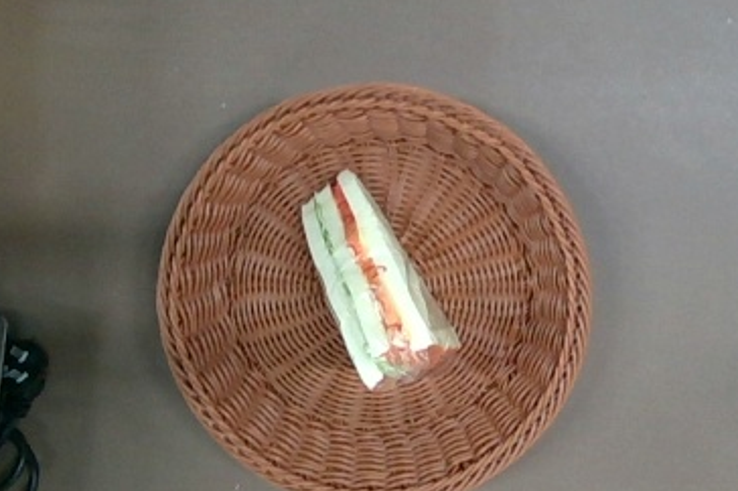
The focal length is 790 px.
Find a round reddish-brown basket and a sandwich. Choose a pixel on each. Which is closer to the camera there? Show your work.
Round reddish-brown basket: at (234, 386), depth ~ 56.1 cm
Sandwich: at (374, 283), depth ~ 48.3 cm
Comparison: 48.3 < 56.1
Closer: sandwich
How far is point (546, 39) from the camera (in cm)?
56.7
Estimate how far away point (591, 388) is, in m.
0.595
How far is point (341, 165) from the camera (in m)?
0.560
